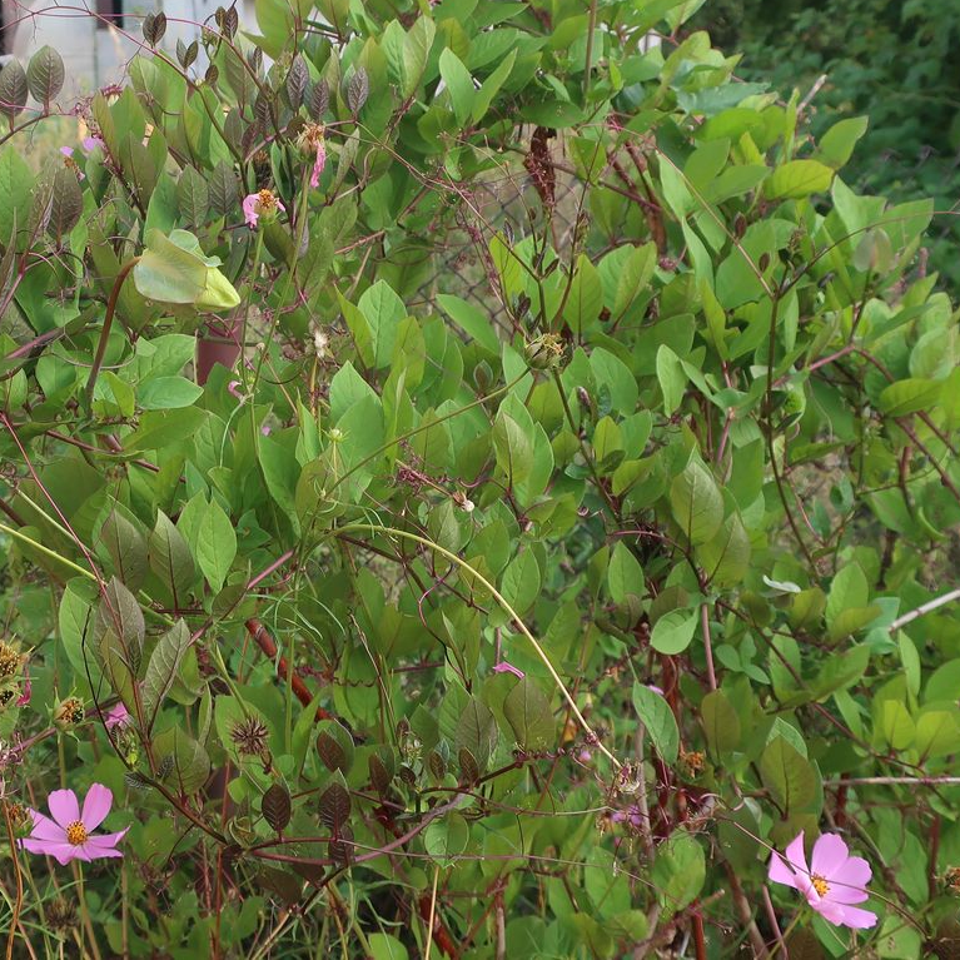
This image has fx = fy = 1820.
- How much is the distance from the spot at pixel 180,66 to the pink cosmos flower located at 827,878? No need to be exact. Tell me briefly.
- About 25 inches apart.
- Is the camera more than 30 inches away from the pink cosmos flower located at 827,878? Answer yes or no.
- Yes
- The spot at pixel 11,230 is it farther from camera than the spot at pixel 180,66? Answer yes or no.
- No
- depth from camera for the spot at pixel 21,404
No need to be exact. Tell me briefly.
- About 39 inches.
- What's the camera's distance to the spot at pixel 207,213? No need to be exact. Tell me briefly.
- 42 inches from the camera.
- dist the spot at pixel 11,230 to the spot at pixel 207,213? No need to be exact. Tell me briefly.
- I'd say 5 inches.
